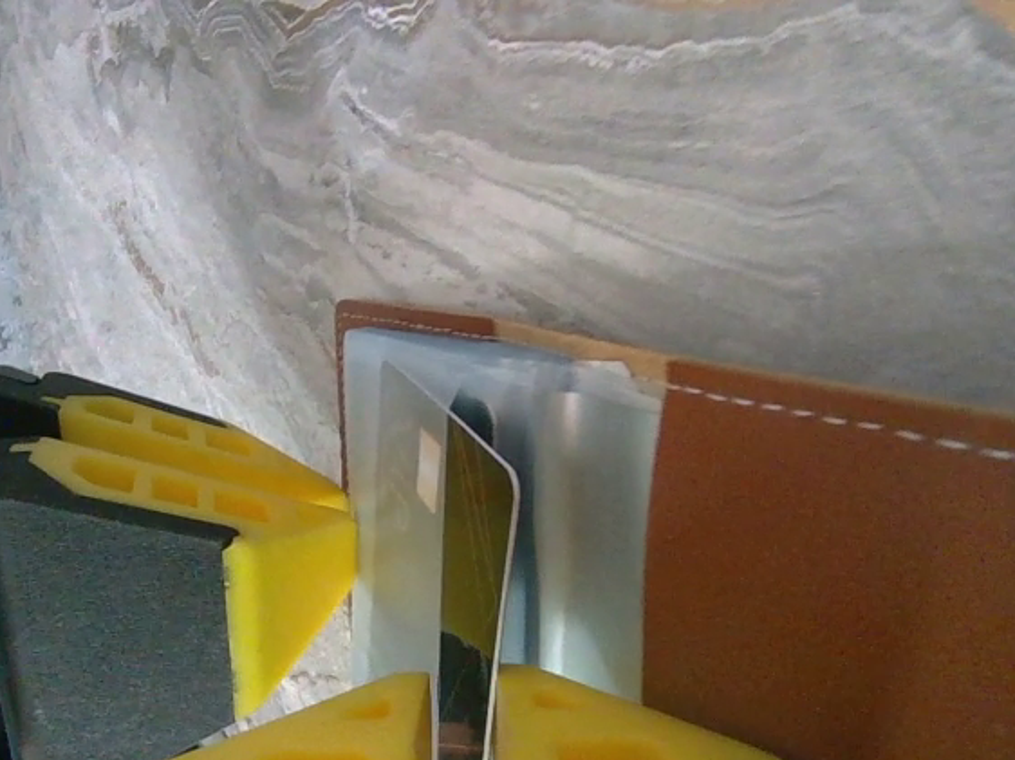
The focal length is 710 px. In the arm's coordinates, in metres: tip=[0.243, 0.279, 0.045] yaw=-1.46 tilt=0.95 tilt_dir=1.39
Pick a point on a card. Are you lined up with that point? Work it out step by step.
Card: pixel (461, 522)
Where the gripper would land if lowered vertically: (557, 658)
Gap right in the picture: about -0.019 m
Gap up in the picture: about 0.016 m
Picture right, in the arm's axes = (cos(yaw), sin(yaw)) = (cos(-1.46), sin(-1.46)) = (0.111, -0.994)
Picture up, in the arm's axes = (-sin(yaw), cos(yaw)) = (0.994, 0.111)
Move = gap right * picture right + gap up * picture up = -0.019 * (0.111, -0.994) + 0.016 * (0.994, 0.111) = (0.014, 0.021) m
New position = tip + move = (0.243, 0.279) + (0.014, 0.021) = (0.257, 0.300) m
Distance to move = sqrt(0.014^2 + 0.021^2) = 0.025 m
Lined up (within 0.02 m)? 0.025 >= 0.02, so no
